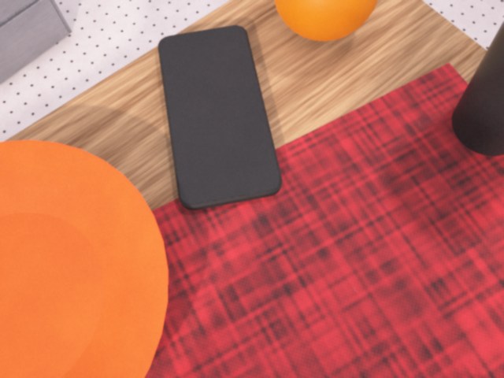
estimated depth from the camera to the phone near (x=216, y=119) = 30.3 cm
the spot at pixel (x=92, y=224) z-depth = 27.6 cm
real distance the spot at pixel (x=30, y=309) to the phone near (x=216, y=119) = 16.8 cm
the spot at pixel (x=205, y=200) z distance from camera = 28.0 cm
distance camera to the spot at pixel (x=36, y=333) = 25.5 cm
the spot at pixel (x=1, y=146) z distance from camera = 28.0 cm
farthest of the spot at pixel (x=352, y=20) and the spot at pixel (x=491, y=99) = The spot at pixel (x=352, y=20)
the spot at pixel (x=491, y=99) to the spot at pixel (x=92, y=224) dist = 25.4 cm
